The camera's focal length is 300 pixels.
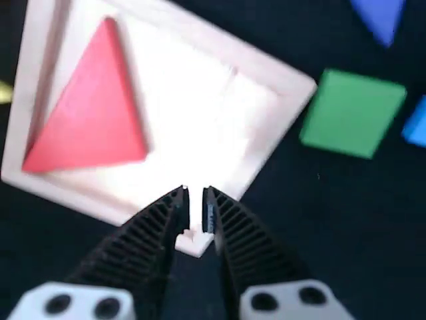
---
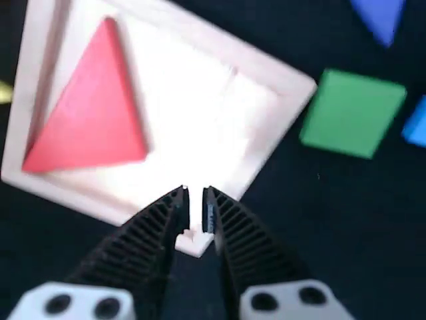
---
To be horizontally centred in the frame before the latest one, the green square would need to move left.
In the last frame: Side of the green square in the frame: right.
